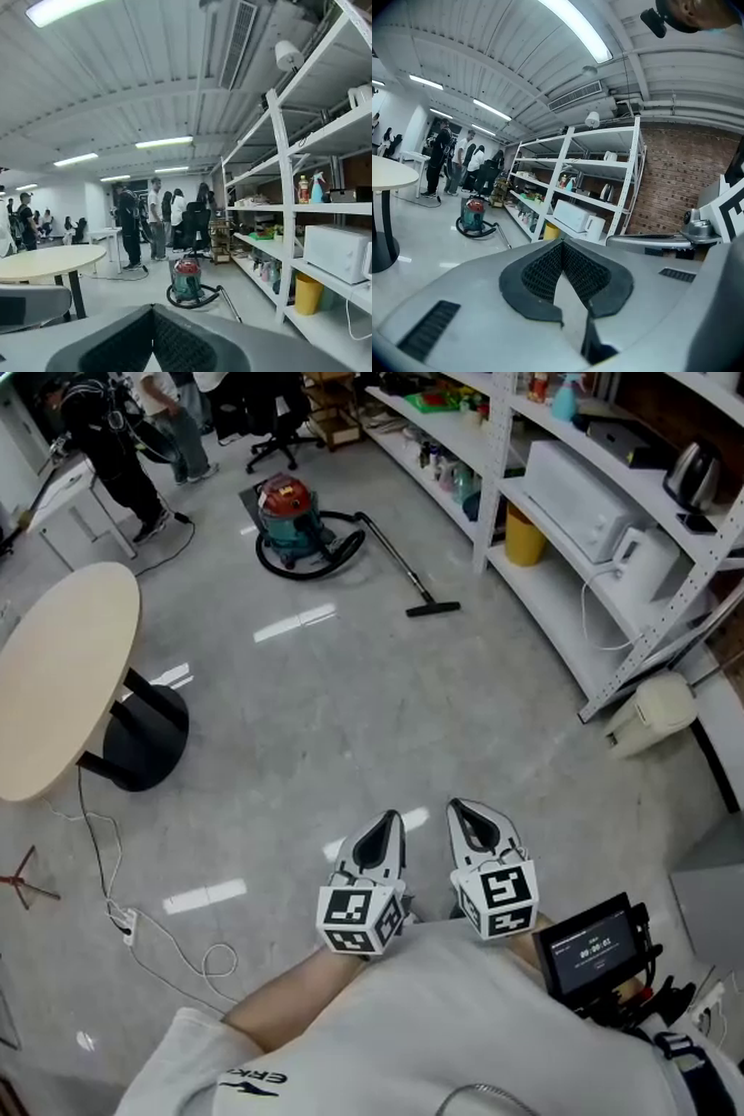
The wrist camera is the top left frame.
Is the vacuum cleaner at (x=188, y=281) in excess of 3 ft from the lens?
(A) No
(B) Yes
(B)
what is distance of the spot at (x=61, y=102) to the camera
(A) 4 ft
(B) 7 ft
(B)
Could you estimate how far the spot at (x=114, y=70) is from the camera?
(A) 12 ft
(B) 6 ft
(B)
